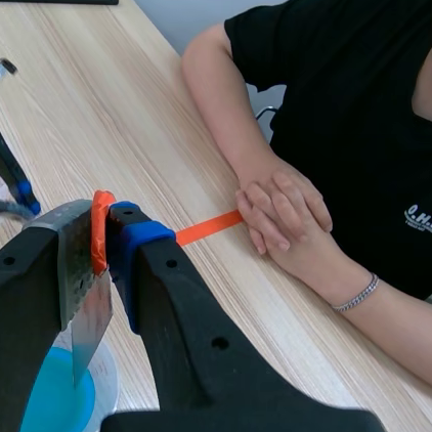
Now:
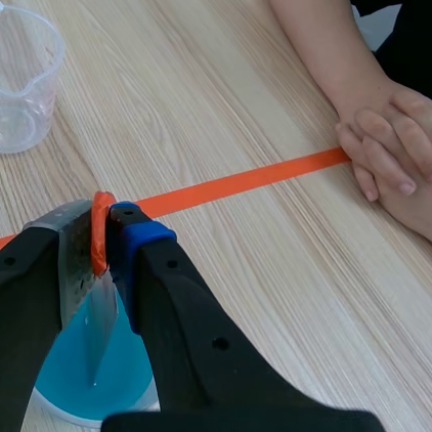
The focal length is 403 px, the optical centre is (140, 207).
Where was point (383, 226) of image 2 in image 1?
[270, 273]
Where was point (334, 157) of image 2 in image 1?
[234, 218]
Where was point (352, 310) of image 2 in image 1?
hidden
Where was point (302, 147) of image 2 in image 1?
[209, 211]
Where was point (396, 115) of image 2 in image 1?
[274, 190]
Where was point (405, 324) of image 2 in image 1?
[283, 350]
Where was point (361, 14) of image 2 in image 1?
[259, 90]
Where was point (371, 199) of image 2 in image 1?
[261, 252]
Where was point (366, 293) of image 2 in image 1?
[255, 329]
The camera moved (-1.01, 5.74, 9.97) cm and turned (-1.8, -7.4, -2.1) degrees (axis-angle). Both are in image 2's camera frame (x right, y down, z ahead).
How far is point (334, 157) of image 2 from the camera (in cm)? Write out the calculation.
In image 1: (234, 218)
Lens distortion: small
With the camera's turn undone = (234, 218) rotated by (1.8, 7.4, 2.1) degrees = (291, 210)
Shift in y = 210 - 157 = 53 px
Pixels from centre = 210 - 207 = 3 px
Depth = (focal length * move down - pixels from centre * move ahead) / shift = (403 * 5.74 - 3 * 9.97) / 53 = (2313.22 - 29.91) / 53 = 2283.31 / 53 = 43.1 cm
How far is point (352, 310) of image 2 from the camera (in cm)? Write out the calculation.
In image 1: hidden, so can't triangulate
Depth by eye ≈ 33.2 cm
